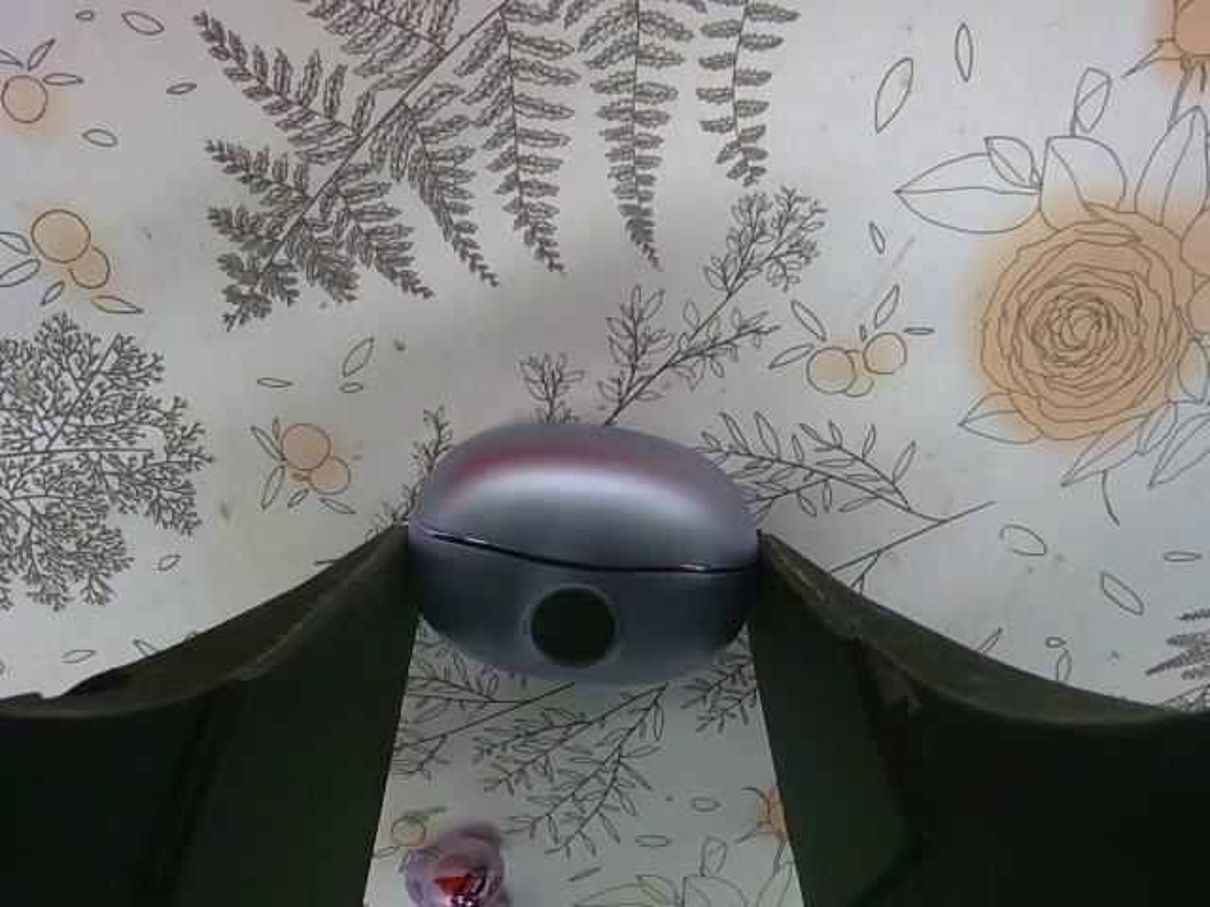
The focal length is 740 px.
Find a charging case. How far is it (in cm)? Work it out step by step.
Position in the image: (587, 552)
Edges: (411, 532), (751, 573)
Size in the image = sqrt((751 - 411)^2 + (573 - 532)^2) = 342 px
Actual size: about 5.9 cm
Depth = focal length * actual size / size in the image = 740 * 5.9 / 342 = 12.8 cm
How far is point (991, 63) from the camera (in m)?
0.13
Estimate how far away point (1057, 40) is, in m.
0.13
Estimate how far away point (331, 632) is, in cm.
9.7
